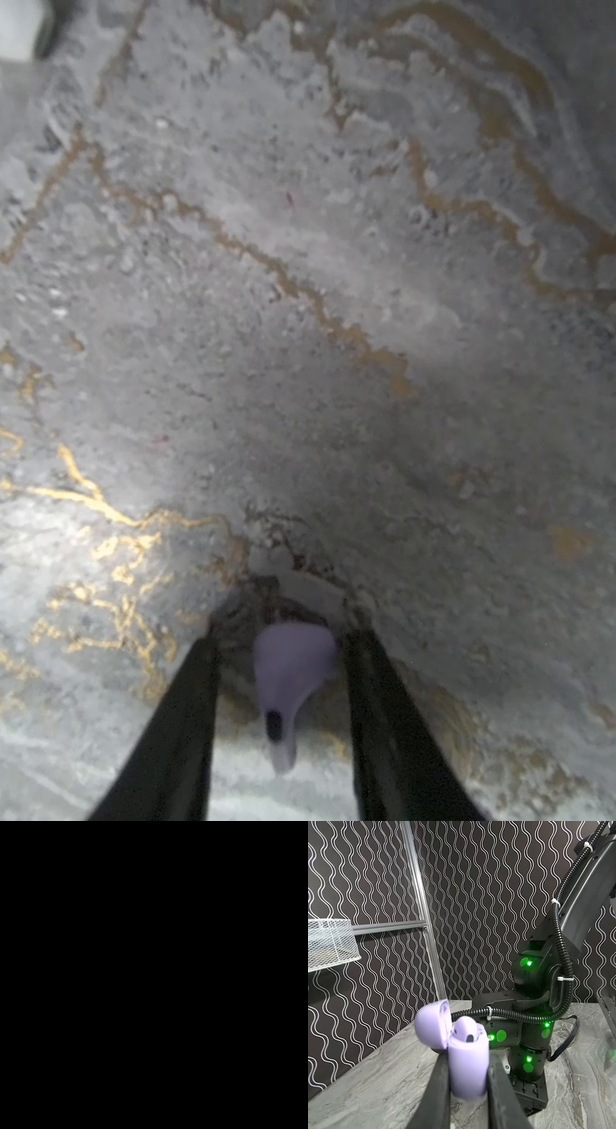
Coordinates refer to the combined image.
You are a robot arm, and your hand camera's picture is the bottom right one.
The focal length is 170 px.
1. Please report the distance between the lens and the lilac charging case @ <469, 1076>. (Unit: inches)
Looks like 2.9 inches.
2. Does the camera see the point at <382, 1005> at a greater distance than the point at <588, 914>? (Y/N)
Y
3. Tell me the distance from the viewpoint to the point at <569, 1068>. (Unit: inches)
About 15.3 inches from the camera.
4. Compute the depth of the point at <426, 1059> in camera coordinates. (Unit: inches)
Looks like 20.8 inches.
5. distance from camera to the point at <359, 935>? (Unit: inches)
25.6 inches from the camera.
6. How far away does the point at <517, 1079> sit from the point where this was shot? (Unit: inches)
Around 10.9 inches.
